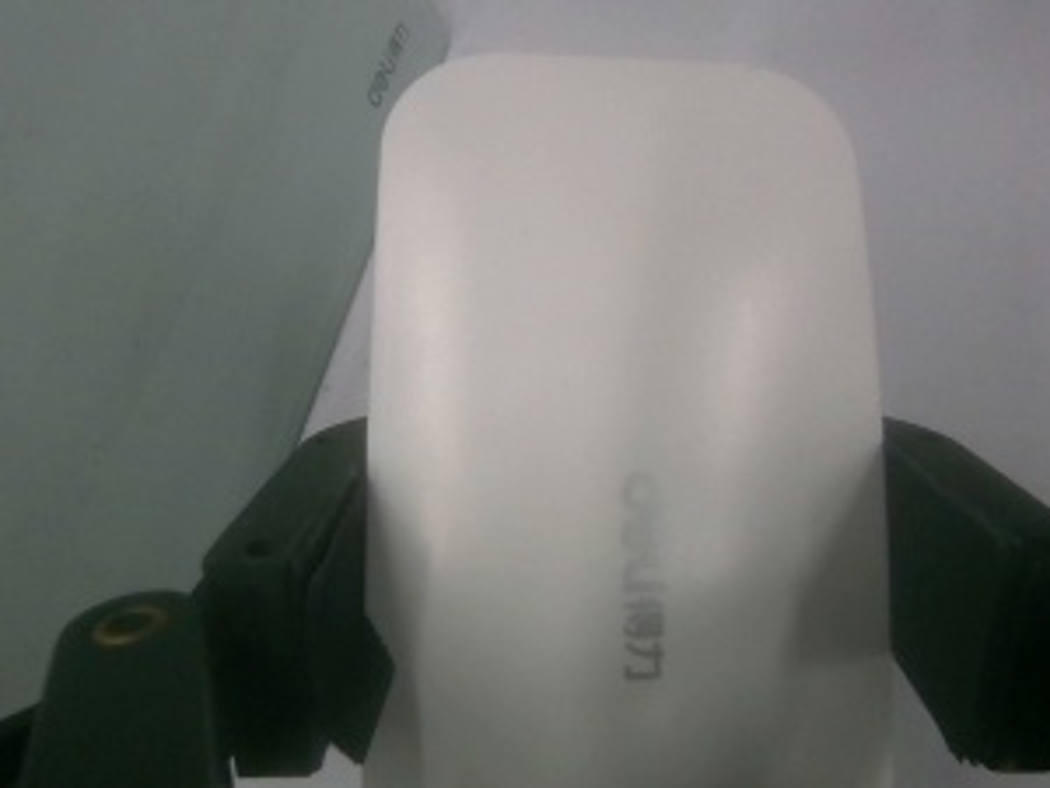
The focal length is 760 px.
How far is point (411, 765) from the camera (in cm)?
7.6
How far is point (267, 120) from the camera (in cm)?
13.9
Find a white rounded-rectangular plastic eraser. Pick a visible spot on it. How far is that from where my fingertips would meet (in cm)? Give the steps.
Where the fingertips would meet: at (611, 471), depth ≈ 11.4 cm
White rounded-rectangular plastic eraser: at (624, 597), depth ≈ 7.7 cm
Forward = object depth - fingertip depth = 7.7 - 11.4 = -3.7 cm
Right of the fingertips ≈ -0.2 cm
Down from the fingertips ≈ 1.0 cm
Straight-line distance = sqrt(forward^2 + right^2 + down^2) = sqrt((-3.7)^2 + (-0.2)^2 + 1.0^2) = 3.8 cm
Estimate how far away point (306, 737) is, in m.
0.07
